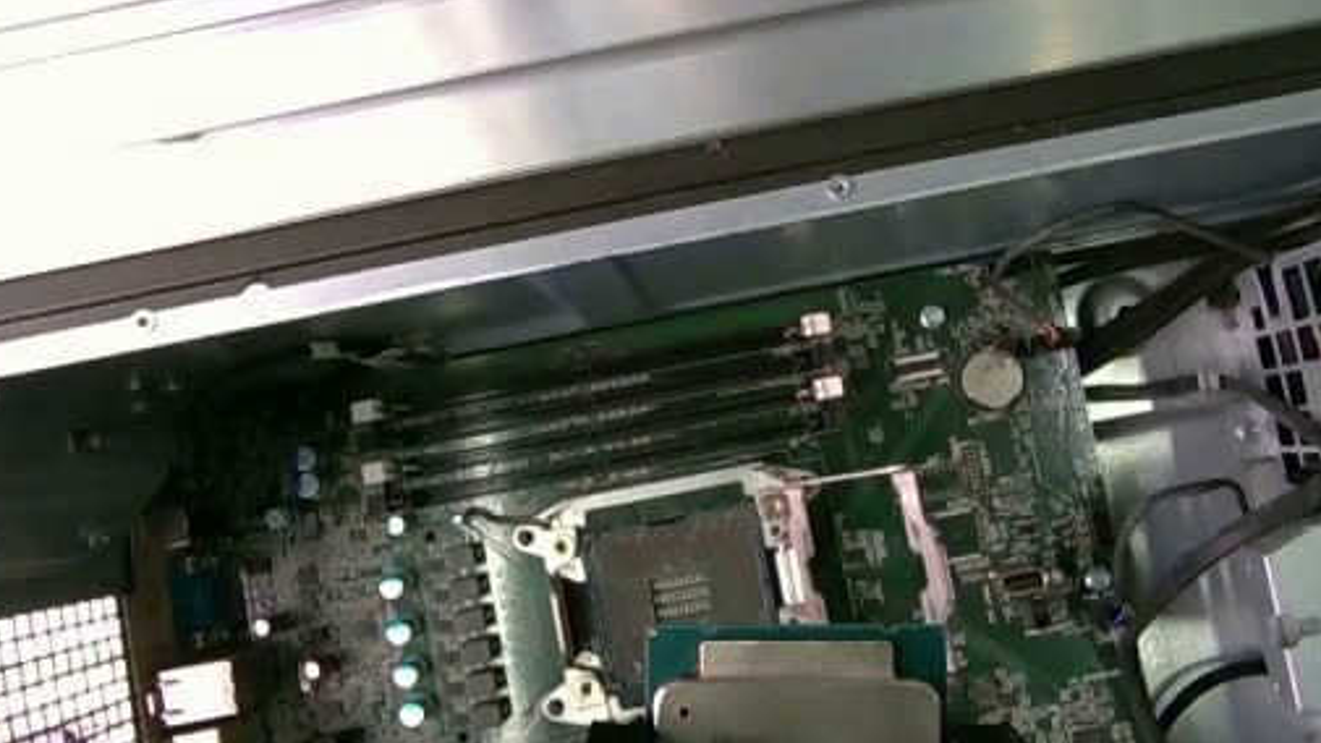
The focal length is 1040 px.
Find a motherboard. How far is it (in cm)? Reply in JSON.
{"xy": [451, 545], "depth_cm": 34.1}
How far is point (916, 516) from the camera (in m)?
0.30
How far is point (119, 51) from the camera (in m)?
0.38
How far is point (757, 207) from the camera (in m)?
0.20
